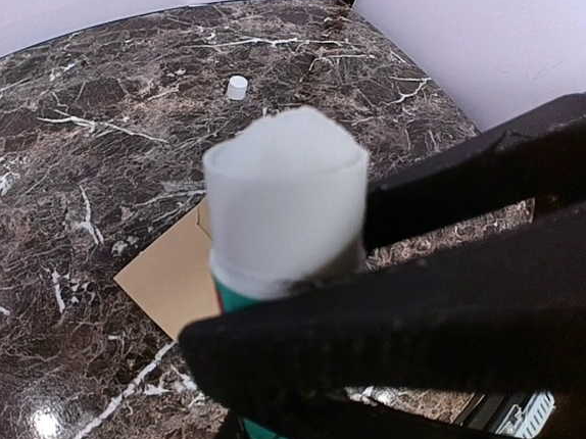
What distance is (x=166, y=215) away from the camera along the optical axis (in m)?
0.32

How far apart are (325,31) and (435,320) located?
2.145ft

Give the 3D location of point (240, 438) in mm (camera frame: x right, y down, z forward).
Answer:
(-11, 47, 64)

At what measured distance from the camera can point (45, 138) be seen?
31.8 cm

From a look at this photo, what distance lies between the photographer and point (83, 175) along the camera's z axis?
313 mm

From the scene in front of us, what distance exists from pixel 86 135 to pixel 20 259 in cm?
15.6

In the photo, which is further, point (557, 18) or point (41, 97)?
point (557, 18)

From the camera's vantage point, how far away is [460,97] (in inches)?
25.31

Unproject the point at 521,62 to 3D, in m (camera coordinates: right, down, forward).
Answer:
(0.423, -0.290, 0.510)

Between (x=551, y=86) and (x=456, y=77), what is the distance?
0.20m

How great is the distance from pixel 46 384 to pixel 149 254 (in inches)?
5.91

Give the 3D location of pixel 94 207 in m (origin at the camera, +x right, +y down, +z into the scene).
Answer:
(-0.192, -0.012, 0.302)

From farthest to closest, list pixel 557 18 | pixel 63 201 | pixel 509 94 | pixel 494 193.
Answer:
1. pixel 509 94
2. pixel 557 18
3. pixel 63 201
4. pixel 494 193

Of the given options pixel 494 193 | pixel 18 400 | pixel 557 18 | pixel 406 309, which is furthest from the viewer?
pixel 557 18

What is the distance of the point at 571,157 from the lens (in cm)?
4.9

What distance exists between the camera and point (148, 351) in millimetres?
259

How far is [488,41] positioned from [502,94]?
0.11 meters

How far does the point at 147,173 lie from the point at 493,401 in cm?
46.4

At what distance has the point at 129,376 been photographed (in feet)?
0.80

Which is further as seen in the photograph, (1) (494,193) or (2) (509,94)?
(2) (509,94)

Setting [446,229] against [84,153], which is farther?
[446,229]

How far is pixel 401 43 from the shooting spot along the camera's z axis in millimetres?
699

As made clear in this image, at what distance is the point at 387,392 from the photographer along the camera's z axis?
0.30 metres
